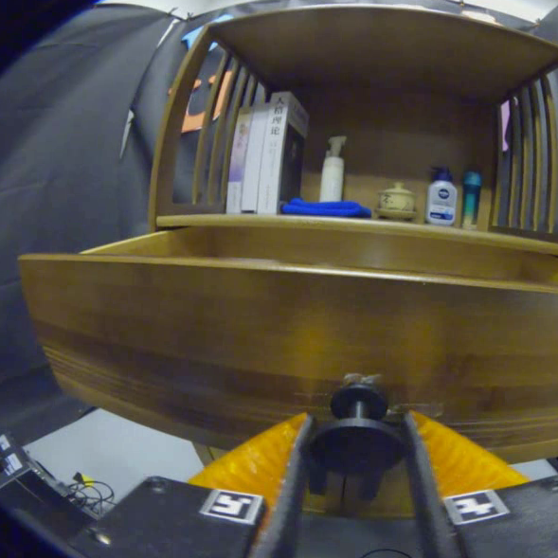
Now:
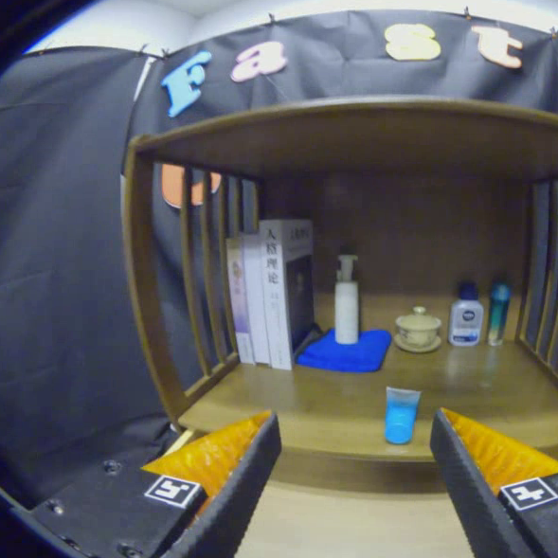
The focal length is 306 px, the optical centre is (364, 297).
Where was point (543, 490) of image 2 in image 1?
on the gripper
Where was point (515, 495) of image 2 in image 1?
on the gripper
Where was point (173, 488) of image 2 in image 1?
on the gripper
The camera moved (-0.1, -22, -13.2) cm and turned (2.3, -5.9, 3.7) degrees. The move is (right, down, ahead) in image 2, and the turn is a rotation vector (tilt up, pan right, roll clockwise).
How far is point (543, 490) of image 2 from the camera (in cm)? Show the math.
Same point in image 1: it moves with the camera, so can't triangulate
Depth by eye ≈ 6.2 cm
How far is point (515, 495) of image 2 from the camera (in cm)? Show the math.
Same point in image 1: it moves with the camera, so can't triangulate
Depth by eye ≈ 6.4 cm
